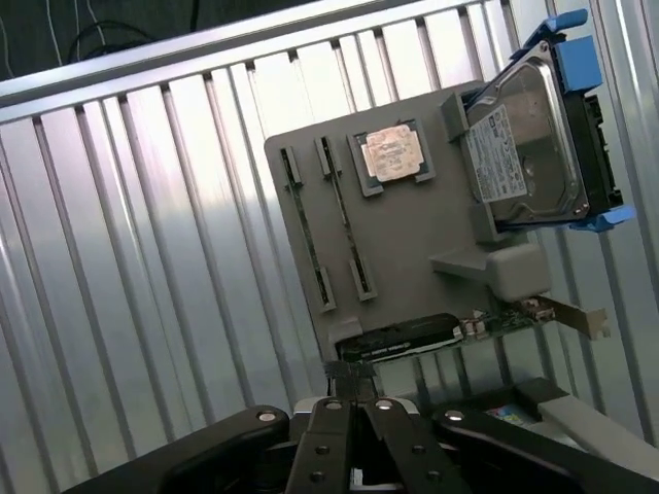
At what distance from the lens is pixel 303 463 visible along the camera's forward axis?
79 millimetres

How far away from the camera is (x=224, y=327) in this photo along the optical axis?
14.66 inches

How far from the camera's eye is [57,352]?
0.371 meters

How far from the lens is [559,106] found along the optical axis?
21.9 centimetres

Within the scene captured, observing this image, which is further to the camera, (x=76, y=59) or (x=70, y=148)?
(x=76, y=59)

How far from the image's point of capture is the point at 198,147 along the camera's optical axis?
0.368m

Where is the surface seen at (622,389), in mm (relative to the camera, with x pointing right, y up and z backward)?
(280, -131, -382)

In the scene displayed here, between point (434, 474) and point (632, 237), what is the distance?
0.406 meters

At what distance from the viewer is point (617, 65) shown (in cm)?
37.3

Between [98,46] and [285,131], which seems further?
[98,46]

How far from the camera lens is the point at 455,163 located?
0.361 metres

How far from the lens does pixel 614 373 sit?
381 mm

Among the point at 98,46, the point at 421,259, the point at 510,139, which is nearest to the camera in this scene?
the point at 510,139

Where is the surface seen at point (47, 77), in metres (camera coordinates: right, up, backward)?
(-0.254, 0.158, -0.363)

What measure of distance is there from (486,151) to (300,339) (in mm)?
224

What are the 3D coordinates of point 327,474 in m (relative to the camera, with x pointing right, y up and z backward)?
(0.000, -0.042, -0.075)

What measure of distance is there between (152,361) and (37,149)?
221mm

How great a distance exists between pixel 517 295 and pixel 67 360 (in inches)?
15.13

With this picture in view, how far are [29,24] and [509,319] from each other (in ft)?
5.135

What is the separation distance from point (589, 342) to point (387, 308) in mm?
198

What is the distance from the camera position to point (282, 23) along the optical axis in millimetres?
365

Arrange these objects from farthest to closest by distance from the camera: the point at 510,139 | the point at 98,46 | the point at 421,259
the point at 98,46 > the point at 421,259 > the point at 510,139
